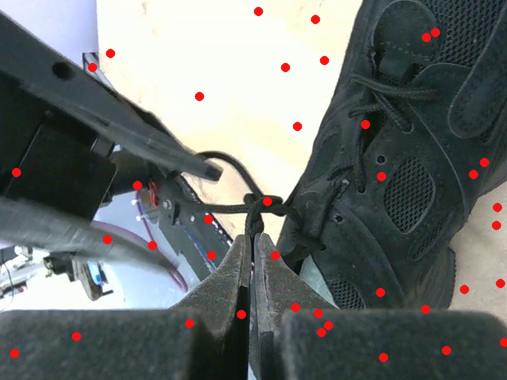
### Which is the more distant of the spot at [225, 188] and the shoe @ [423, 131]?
It would be the spot at [225, 188].

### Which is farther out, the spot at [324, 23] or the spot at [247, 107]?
The spot at [247, 107] sits farther back.

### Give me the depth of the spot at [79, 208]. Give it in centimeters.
I'd estimate 21.3 centimeters.

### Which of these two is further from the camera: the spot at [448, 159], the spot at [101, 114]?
The spot at [101, 114], I'd say.

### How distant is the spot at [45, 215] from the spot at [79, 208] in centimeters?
Somewhere around 4.9 centimeters.

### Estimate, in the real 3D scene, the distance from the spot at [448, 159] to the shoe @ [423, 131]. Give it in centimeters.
It comes to 1.4 centimeters.

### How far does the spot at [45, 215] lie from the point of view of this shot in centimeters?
Approximately 16.5 centimeters.

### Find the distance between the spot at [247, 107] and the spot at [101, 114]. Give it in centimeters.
Somewhere around 20.1 centimeters.

